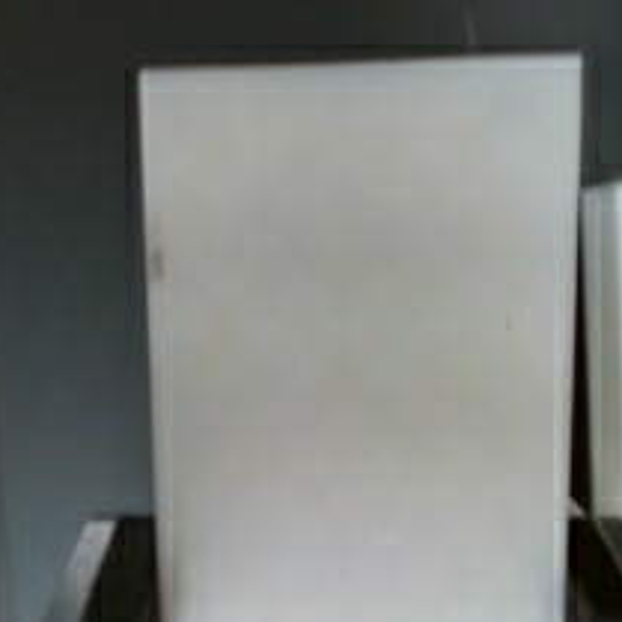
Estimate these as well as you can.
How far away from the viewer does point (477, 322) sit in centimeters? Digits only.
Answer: 10.2
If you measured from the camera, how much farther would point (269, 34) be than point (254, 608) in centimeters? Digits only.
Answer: 13.8
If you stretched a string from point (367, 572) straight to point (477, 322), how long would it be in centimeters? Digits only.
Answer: 4.0
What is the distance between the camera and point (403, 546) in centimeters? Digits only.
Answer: 10.5
